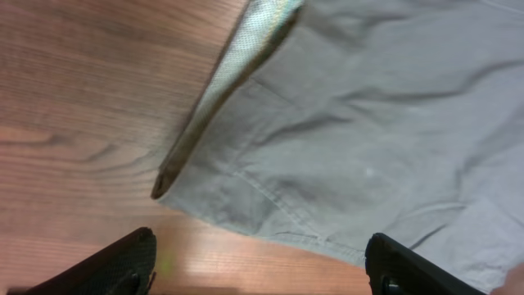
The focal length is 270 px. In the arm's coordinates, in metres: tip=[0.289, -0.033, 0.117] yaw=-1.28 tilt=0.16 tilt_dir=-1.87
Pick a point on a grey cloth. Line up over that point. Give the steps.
Grey cloth: at (361, 143)
Spot straight below the gripper: (240, 107)
Gap right in the image ≈ 0.105 m
Gap up in the image ≈ -0.039 m
Image right, in the arm's axes = (cos(yaw), sin(yaw)) = (cos(-1.28), sin(-1.28)) = (0.287, -0.958)
Image up, in the arm's axes = (-sin(yaw), cos(yaw)) = (0.958, 0.287)
Move = gap right · image right + gap up · image up = 0.105 · (0.287, -0.958) + (-0.039) · (0.958, 0.287) = (-0.007, -0.112) m
Goal = tip + move = (0.289, -0.033) + (-0.007, -0.112) = (0.282, -0.145) m
Distance to move = √((-0.007)² + (-0.112)²) = 0.112 m
Lined up to begin with (within 0.02 m)? 0.112 ≥ 0.02, so no
